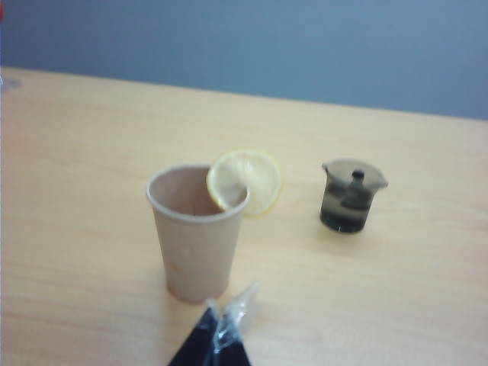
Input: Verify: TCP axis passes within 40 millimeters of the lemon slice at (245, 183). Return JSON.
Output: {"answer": false}
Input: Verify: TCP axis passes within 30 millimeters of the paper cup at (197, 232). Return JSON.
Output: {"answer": false}
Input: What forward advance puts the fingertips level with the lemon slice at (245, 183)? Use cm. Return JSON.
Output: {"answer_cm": 17}
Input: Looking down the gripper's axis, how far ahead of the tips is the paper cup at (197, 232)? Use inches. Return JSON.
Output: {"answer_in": 5}
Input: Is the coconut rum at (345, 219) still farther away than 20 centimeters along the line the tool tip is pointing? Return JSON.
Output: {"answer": true}
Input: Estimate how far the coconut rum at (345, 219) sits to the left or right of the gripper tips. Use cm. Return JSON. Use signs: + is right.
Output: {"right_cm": 11}
